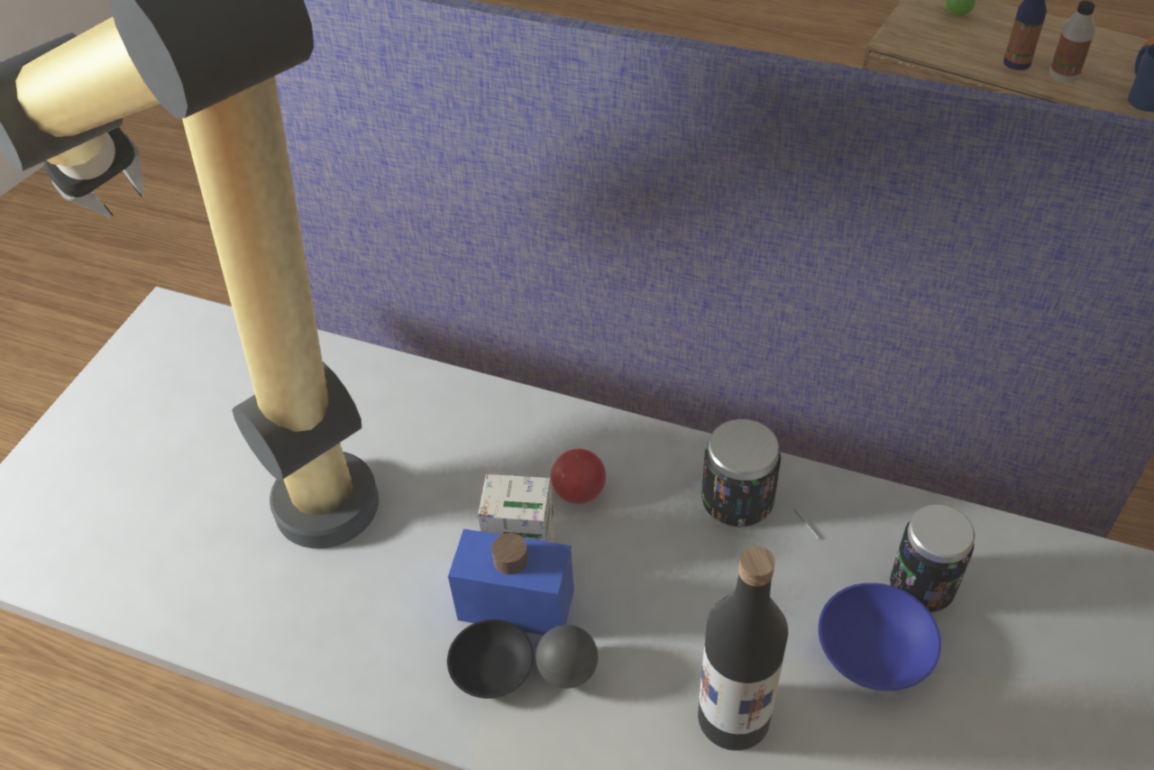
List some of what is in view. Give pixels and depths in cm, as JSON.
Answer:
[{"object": "jar", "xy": [740, 472], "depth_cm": 129.2}, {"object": "block", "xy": [516, 594], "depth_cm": 122.8}]

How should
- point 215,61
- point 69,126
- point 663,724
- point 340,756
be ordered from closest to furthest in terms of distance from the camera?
1. point 215,61
2. point 69,126
3. point 663,724
4. point 340,756

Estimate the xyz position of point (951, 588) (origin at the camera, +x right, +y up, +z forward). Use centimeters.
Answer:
(40.7, -22.1, 124.8)

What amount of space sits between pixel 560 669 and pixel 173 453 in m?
0.609

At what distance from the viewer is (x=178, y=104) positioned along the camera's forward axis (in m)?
0.815

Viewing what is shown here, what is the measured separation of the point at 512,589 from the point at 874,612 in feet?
1.327

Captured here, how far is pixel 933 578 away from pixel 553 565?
16.02 inches

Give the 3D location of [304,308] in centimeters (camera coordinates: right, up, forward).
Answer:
(-25.8, 7.2, 108.6)

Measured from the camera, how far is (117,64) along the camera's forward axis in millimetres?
881

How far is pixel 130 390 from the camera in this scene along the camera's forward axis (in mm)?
1549

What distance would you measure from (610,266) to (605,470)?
40.5 cm

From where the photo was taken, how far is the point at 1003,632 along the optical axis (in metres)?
1.266

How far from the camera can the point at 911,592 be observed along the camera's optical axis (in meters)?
1.265

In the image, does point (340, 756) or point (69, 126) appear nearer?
point (69, 126)

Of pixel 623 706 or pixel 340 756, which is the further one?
pixel 340 756

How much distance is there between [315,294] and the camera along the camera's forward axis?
6.540ft

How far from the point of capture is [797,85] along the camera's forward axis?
1.350 meters

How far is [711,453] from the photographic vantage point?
4.299 ft
